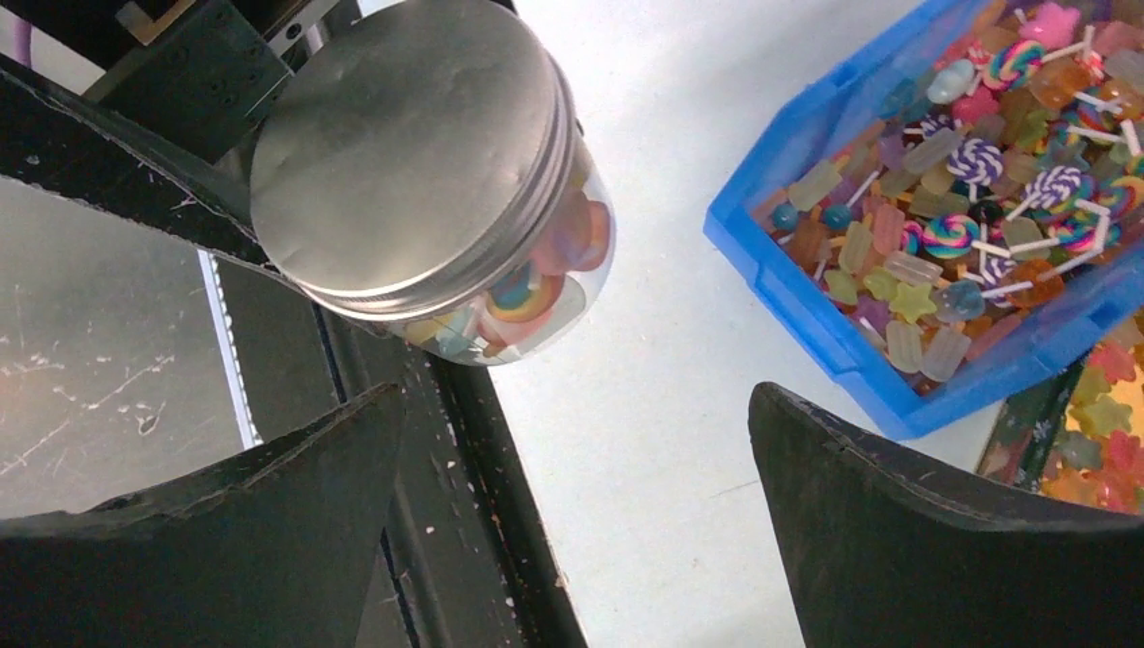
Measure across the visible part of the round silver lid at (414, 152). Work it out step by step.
Real size: about 7.8 cm
Edge pixels: (290, 277), (532, 35)
Size in pixels = sqrt((532 - 290)^2 + (277 - 35)^2) = 342 px
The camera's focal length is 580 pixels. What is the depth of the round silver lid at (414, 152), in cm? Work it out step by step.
Distance = focal length * real size / size in pixels = 580 * 7.8 / 342 = 13.2 cm
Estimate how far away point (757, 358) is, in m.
0.34
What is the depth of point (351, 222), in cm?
13.1
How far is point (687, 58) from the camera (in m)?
0.39
